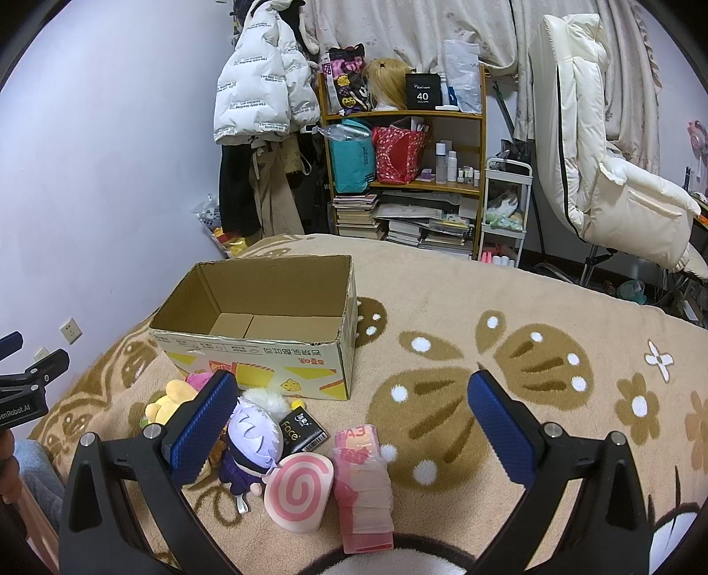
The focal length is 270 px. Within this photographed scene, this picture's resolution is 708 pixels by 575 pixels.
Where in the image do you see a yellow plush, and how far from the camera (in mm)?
[171,400], 208 mm

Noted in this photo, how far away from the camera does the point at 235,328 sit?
0.408 meters

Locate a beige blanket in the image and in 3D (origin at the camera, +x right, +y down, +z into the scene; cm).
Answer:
(509, 354), at (21.6, 8.5, 32.7)

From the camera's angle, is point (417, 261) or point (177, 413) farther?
point (417, 261)

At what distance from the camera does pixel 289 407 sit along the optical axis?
0.933 ft

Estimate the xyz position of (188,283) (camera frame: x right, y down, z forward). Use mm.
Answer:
(-242, -14, 348)

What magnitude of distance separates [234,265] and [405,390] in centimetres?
28.9

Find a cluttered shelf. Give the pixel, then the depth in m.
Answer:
(403, 177), 1.081 m

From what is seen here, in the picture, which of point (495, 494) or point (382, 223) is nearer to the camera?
point (495, 494)

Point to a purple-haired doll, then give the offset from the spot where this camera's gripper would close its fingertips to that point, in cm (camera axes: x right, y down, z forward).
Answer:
(255,438), offset (-8.6, 8.9, 7.2)

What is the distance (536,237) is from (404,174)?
776 mm

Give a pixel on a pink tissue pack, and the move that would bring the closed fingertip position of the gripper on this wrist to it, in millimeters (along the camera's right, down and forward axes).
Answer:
(363, 478), offset (8, 135, 82)

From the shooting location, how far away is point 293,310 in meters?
0.413

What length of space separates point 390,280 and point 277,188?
3.010 feet

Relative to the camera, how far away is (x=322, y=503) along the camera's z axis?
17.6cm

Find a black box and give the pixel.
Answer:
(301, 431)

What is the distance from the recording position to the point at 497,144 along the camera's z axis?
1013 mm

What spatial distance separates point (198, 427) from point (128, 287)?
1309 mm

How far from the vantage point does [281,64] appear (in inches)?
29.86

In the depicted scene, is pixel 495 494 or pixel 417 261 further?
pixel 417 261

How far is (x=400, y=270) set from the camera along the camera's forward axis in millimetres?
528

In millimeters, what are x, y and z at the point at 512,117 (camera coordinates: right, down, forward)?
(734, -814, 910)

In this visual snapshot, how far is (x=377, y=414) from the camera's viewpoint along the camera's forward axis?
289 mm
